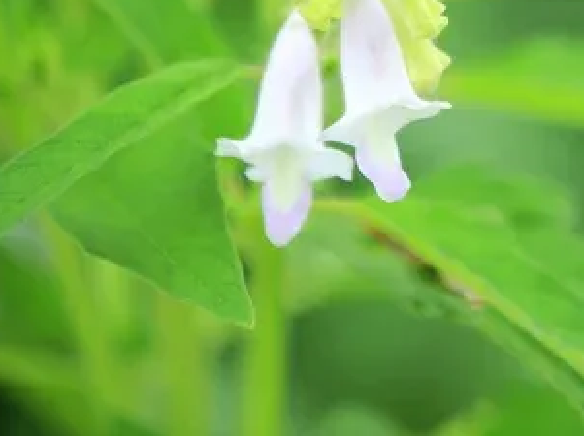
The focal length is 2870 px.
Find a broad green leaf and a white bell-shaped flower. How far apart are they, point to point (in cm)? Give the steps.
Broad green leaf: at (563, 314), depth ≈ 38.6 cm
White bell-shaped flower: at (288, 134), depth ≈ 35.5 cm
Difference across the image ≈ 4.3 cm
Depth difference = 38.6 - 35.5 = 3.1 cm
Straight-line distance = √(difference across the image² + depth difference²) = √(4.3² + 3.1²) = 5.3 cm
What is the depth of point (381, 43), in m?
0.358
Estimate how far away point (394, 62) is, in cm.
35.8
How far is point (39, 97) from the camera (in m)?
0.477
